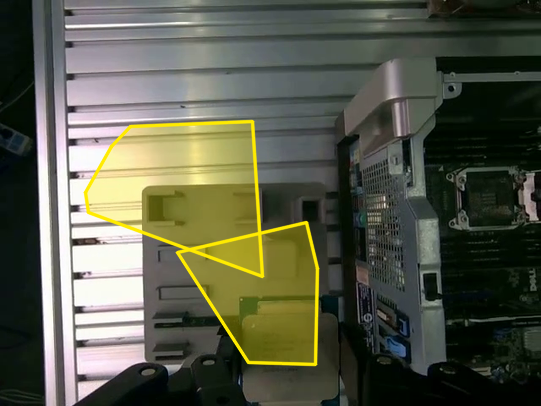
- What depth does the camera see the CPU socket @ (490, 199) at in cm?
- 39.5 cm.
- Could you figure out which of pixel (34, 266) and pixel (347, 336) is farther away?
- Pixel (34, 266).
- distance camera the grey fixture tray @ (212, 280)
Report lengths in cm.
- 39.1 cm.
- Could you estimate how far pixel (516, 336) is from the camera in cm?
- 39.3 cm.
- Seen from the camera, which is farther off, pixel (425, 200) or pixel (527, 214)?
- Pixel (527, 214).
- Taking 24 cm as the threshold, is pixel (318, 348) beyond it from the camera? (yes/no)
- No.
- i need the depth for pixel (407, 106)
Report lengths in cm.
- 24.5 cm.
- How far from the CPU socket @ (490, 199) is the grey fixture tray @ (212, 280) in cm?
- 34.4 cm.
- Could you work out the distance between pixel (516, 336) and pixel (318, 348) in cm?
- 38.2 cm.
